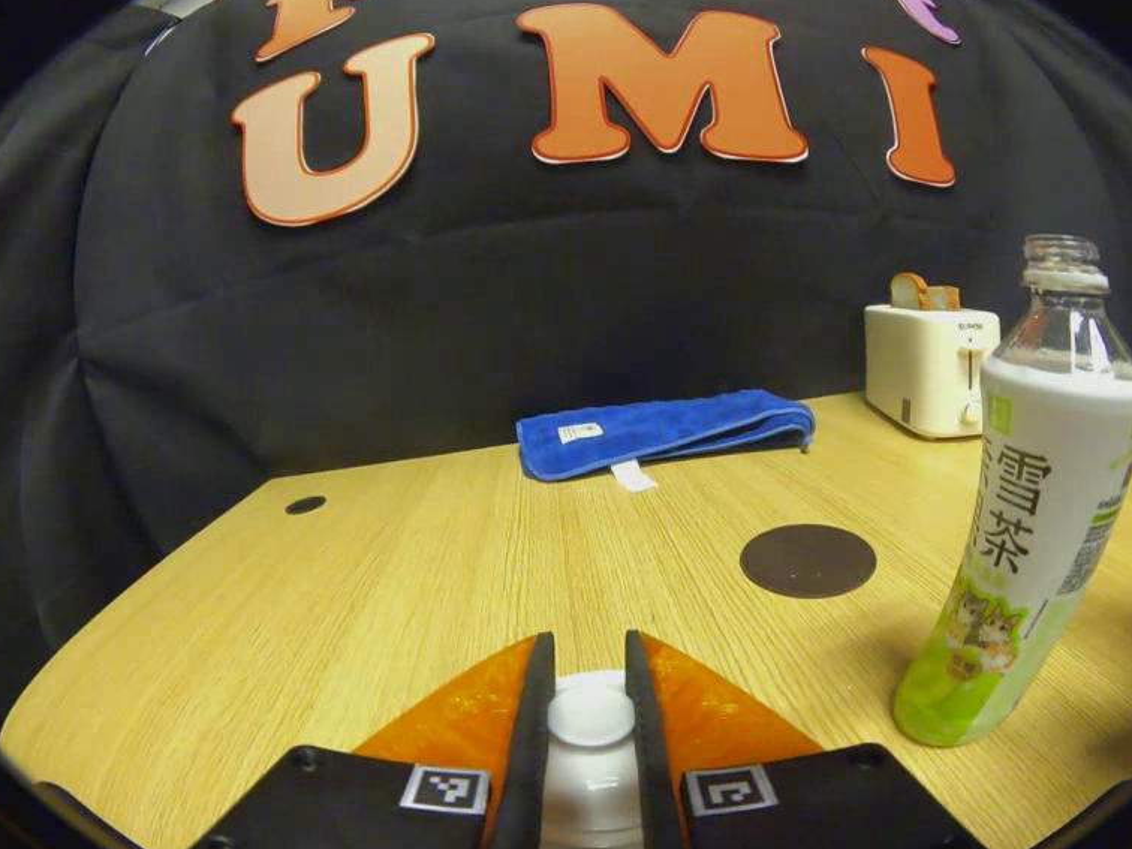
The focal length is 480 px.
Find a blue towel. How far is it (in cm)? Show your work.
Location: (578, 442)
Edge pixels: (521, 450), (812, 413)
Apparent size = √((812 - 521)² + (450 - 413)²) = 293 px
Real size ≈ 34.8 cm
Depth = focal length × real size / apparent size = 480 × 34.8 / 293 = 57.0 cm
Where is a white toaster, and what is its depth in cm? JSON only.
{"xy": [932, 345], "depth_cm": 39.2}
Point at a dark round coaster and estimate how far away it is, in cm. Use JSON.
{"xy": [804, 562], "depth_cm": 29.2}
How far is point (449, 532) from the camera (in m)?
0.432
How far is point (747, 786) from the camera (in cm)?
6.0
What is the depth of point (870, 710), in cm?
15.8
